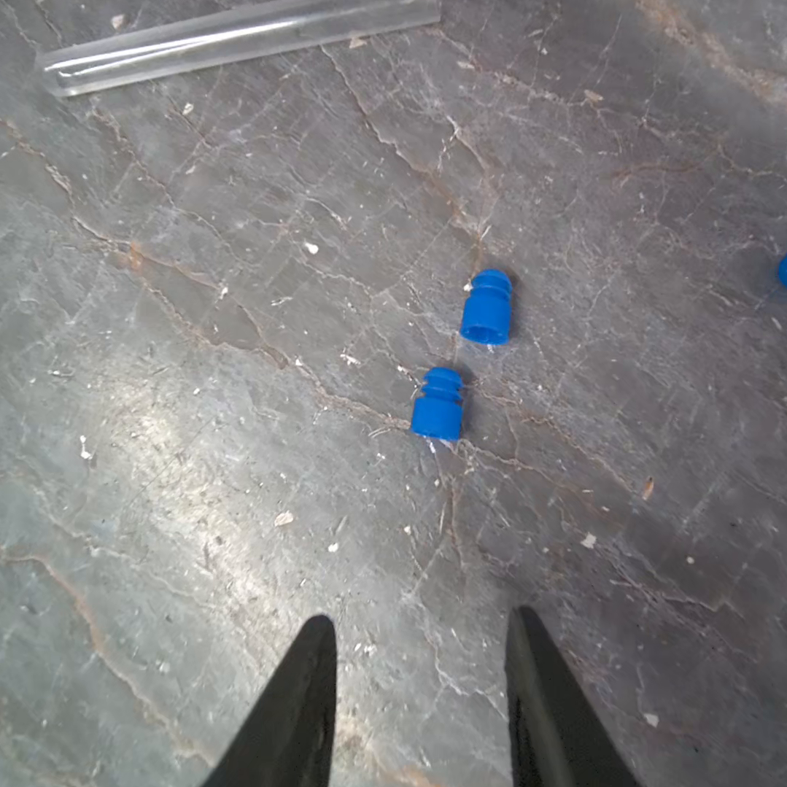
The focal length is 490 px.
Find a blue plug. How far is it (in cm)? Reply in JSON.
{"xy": [436, 420], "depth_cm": 15.5}
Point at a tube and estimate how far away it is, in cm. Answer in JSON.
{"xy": [388, 4], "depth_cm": 18.1}
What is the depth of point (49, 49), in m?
0.19
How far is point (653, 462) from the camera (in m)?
0.16
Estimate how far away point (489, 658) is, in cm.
15.7
